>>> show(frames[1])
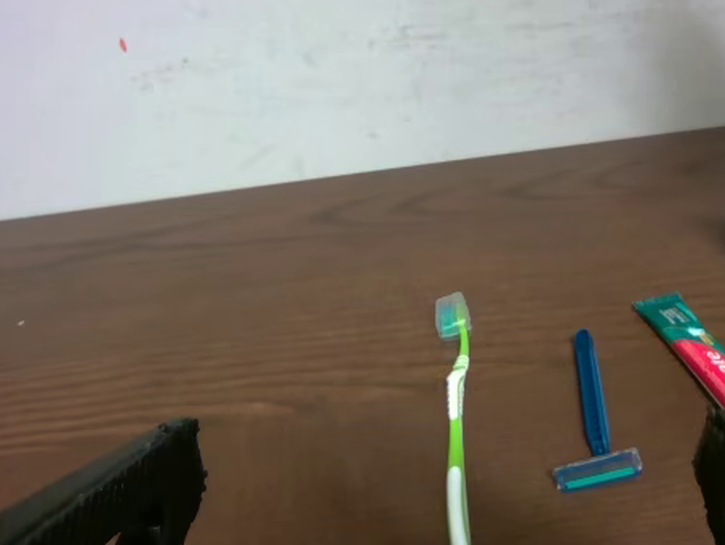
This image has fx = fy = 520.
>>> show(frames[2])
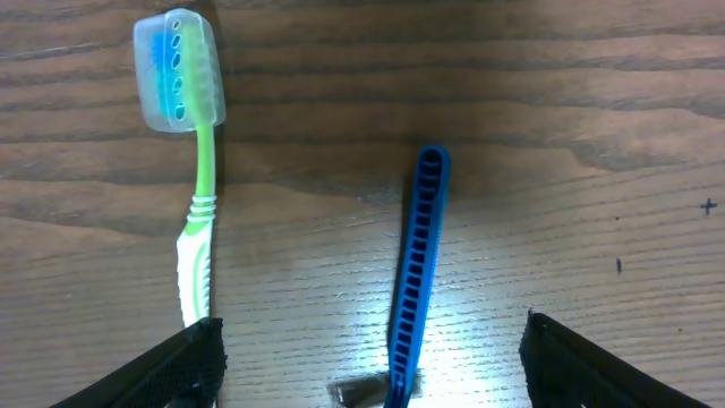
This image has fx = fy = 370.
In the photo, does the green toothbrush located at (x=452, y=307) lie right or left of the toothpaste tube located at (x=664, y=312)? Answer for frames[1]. left
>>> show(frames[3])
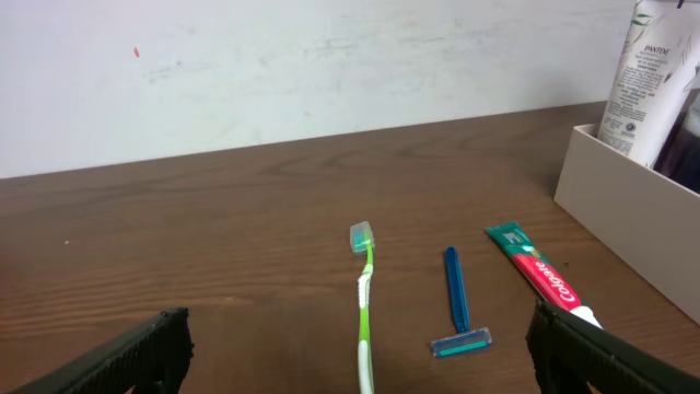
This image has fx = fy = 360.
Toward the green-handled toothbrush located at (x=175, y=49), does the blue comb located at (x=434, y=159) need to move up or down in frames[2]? up
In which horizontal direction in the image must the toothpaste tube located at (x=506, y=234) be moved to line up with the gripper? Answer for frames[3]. left
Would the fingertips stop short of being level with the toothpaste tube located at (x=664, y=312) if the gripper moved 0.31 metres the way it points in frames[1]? No.
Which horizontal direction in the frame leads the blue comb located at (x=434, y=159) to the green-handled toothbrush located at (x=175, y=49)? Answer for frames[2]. left
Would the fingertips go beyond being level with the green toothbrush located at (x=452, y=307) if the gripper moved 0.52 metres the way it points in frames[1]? Yes.
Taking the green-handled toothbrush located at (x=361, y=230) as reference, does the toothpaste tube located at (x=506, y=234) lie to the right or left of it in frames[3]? right
